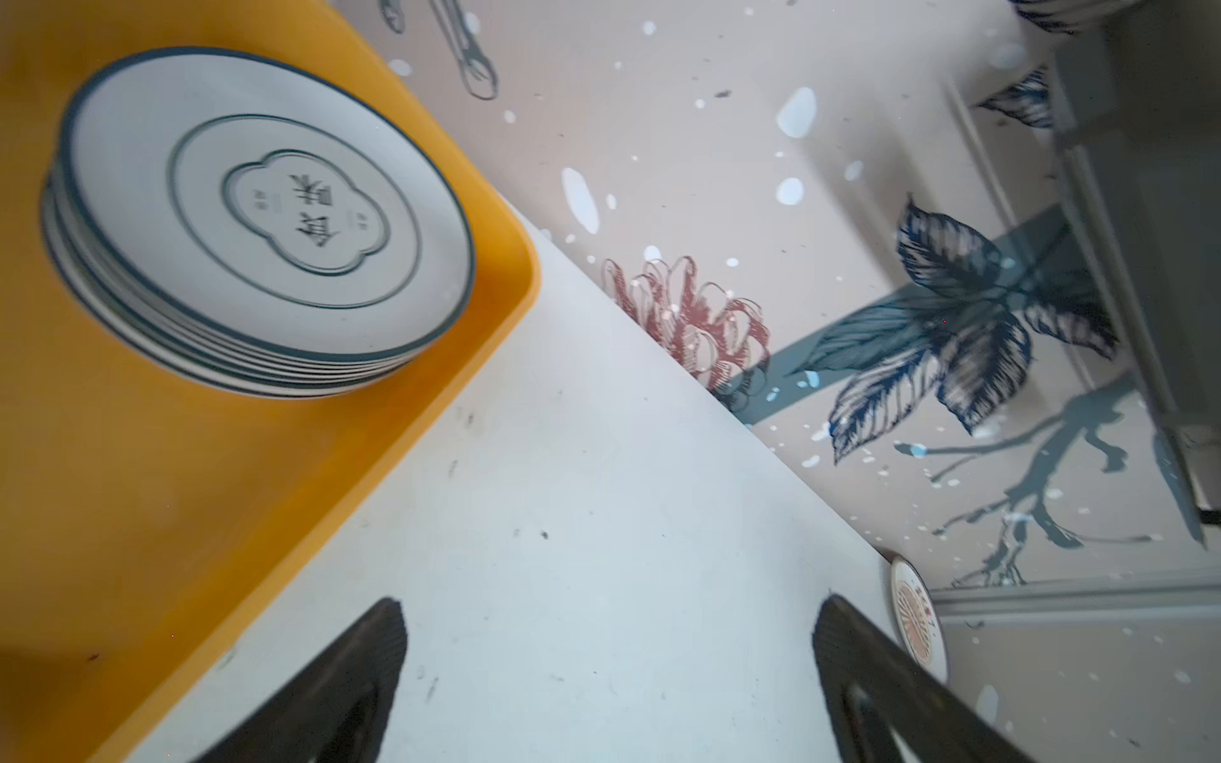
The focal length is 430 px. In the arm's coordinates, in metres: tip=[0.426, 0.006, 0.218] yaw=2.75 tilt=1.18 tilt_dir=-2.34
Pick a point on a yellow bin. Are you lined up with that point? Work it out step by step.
Yellow bin: pixel (175, 491)
Spot straight below the gripper: (342, 650)
Gap right in the image ≈ -0.089 m
Gap up in the image ≈ 0.056 m
Image right, in the arm's axes = (cos(yaw), sin(yaw)) = (cos(2.75), sin(2.75)) = (-0.924, 0.382)
Image up, in the arm's axes = (-sin(yaw), cos(yaw)) = (-0.382, -0.924)
Move = gap right × image right + gap up × image up = -0.089 × (-0.924, 0.382) + 0.056 × (-0.382, -0.924) = (0.061, -0.086) m
New position = tip + move = (0.426, 0.006) + (0.061, -0.086) = (0.487, -0.080) m
Length of the move = √(0.061² + (-0.086)²) = 0.105 m
Lined up (within 0.02 m)? 0.105 ≥ 0.02, so no
